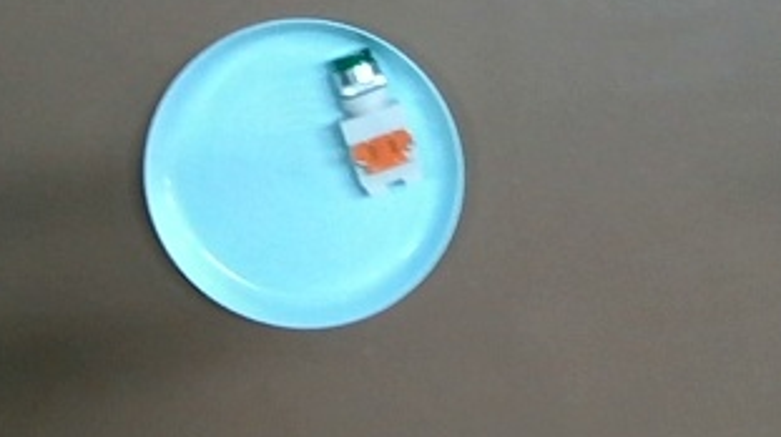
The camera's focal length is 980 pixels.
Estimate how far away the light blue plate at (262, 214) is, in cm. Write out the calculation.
Actual span ≈ 18.6 cm
Edge pixels: (144, 174), (463, 174)
Span in pixels = 463 − 144 = 319 px
Depth = focal length × actual span / span in pixels = 980 × 18.6 / 319 = 57.1 cm
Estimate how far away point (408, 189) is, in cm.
57.8
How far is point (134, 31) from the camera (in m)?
0.562
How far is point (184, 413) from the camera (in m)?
0.609
